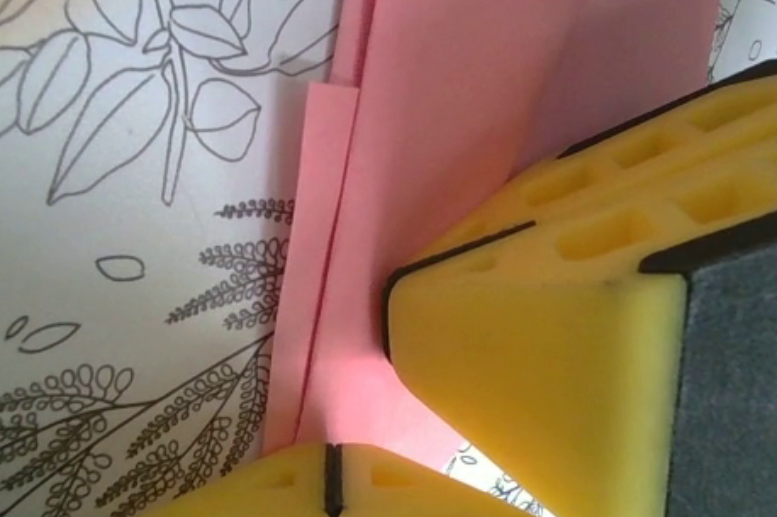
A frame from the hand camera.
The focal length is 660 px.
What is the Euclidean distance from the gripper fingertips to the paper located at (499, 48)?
6.8 centimeters

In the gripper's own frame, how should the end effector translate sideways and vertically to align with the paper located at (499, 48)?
2.5 centimeters to the right / 5.4 centimeters up

